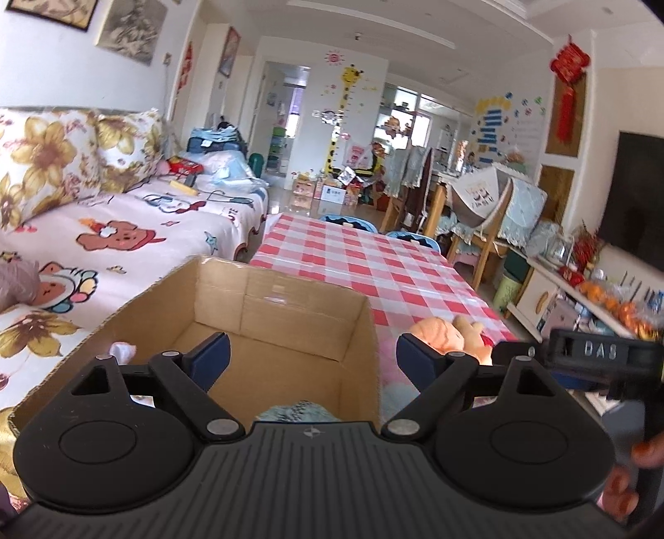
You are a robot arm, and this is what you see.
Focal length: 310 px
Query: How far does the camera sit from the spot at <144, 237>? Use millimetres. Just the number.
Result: 837
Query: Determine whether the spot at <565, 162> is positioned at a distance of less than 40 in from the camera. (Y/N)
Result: N
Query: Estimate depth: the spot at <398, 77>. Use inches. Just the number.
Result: 163.1
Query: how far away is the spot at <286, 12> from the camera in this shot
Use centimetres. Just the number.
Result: 266.7
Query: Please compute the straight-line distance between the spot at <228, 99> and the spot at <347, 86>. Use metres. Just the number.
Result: 1.701
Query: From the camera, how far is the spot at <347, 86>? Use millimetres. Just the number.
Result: 3845
